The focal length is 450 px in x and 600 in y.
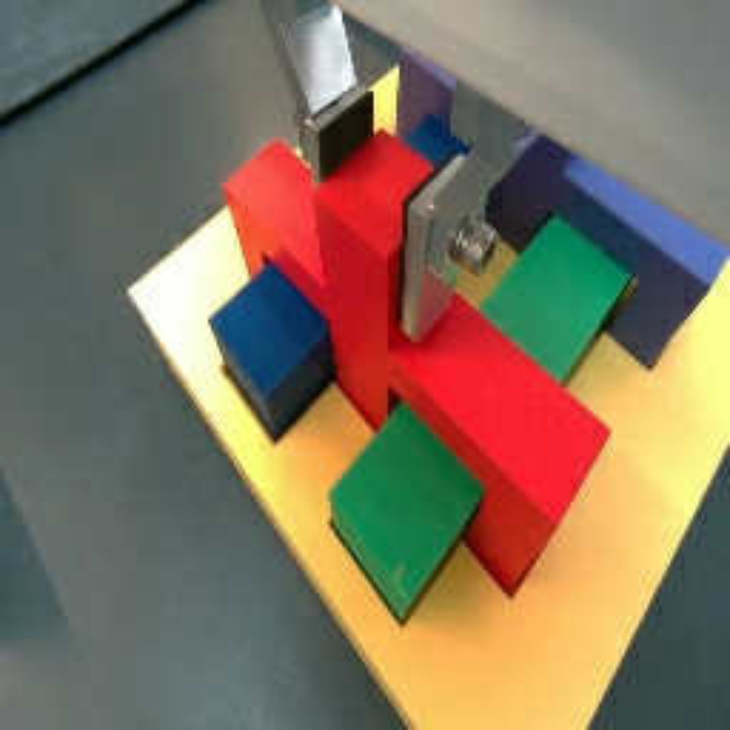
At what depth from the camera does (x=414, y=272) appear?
11.9 centimetres

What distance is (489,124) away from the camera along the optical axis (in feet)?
0.316

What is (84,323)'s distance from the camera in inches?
10.75

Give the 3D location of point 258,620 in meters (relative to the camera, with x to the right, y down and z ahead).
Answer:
(-0.047, 0.091, 0.210)

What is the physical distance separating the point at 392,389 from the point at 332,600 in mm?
62

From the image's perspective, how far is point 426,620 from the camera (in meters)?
0.159

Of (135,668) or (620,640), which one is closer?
(620,640)

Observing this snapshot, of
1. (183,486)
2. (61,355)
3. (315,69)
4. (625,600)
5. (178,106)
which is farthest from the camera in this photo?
(178,106)

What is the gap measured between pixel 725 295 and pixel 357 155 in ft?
0.635

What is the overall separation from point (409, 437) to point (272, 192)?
0.295ft

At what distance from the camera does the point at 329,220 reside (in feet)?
0.428

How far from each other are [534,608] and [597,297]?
94 millimetres

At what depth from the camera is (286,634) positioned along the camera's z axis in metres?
0.207

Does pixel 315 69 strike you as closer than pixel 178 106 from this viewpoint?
Yes

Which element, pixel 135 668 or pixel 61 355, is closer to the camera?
pixel 135 668

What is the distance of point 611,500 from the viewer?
0.175 meters

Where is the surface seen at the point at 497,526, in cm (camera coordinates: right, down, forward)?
(4.7, 4.1, 14.9)

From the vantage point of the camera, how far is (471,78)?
7.1cm

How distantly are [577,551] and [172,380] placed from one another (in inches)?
8.51

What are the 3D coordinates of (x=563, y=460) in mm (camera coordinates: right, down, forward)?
(59, 20, 126)

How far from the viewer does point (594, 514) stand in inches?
6.79

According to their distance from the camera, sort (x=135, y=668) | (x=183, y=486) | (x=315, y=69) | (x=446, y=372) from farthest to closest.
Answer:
(x=183, y=486) > (x=135, y=668) > (x=446, y=372) > (x=315, y=69)

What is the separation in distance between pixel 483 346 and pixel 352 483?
0.055 metres
